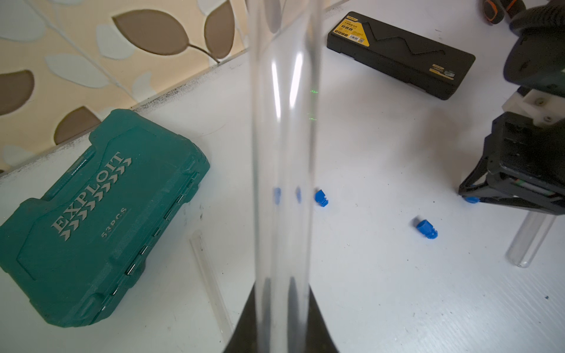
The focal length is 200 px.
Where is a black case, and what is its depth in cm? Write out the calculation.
Position in the image: (424, 63)
Endpoints: (338, 23), (462, 79)
Size in pixels = sqrt((462 - 338)^2 + (79 - 23)^2) = 136 px
Real size: about 24.2 cm
Depth = focal length * real size / size in pixels = 200 * 24.2 / 136 = 35.6 cm
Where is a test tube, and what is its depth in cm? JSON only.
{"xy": [281, 280], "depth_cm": 8.8}
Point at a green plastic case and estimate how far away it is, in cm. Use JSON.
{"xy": [79, 238], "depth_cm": 24.2}
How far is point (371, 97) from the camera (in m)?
0.351
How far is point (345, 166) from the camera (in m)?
0.303
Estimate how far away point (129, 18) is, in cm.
32.5
